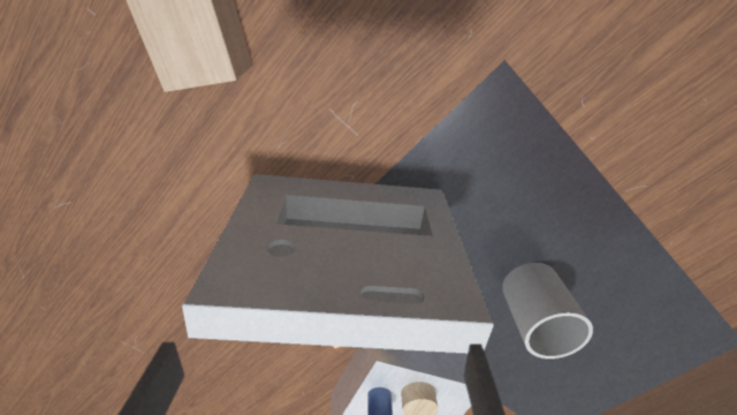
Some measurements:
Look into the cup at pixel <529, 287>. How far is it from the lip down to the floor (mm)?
around 64 mm
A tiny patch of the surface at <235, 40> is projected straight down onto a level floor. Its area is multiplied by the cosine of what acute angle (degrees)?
around 90 degrees
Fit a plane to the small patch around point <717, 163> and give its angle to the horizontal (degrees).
around 0 degrees
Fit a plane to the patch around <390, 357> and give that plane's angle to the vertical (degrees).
around 0 degrees
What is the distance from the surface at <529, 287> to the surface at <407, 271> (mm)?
around 171 mm
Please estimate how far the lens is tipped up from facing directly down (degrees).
around 31 degrees
